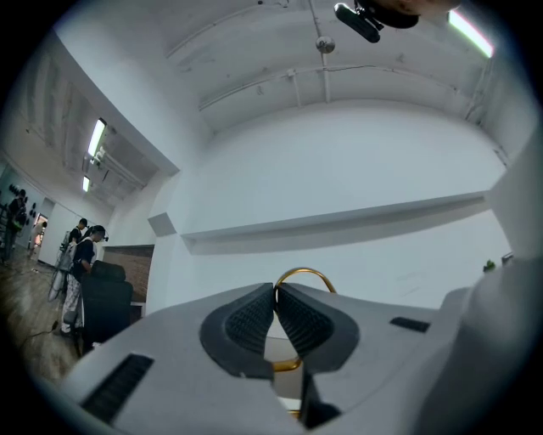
For this image, determine the depth of pixel (184, 276).
Options: 919 millimetres | 488 millimetres
-> 919 millimetres
Pixel (256, 204) is how far from the camera?
Options: 1356 millimetres | 853 millimetres
-> 853 millimetres
closer one? pixel (188, 160) / pixel (271, 159)
Options: pixel (188, 160) | pixel (271, 159)
-> pixel (271, 159)
How much distance lies between pixel (184, 276) and pixel (188, 160), point to point?
Options: 4958 millimetres | 2474 millimetres | 1234 millimetres | 9937 millimetres
-> 1234 millimetres
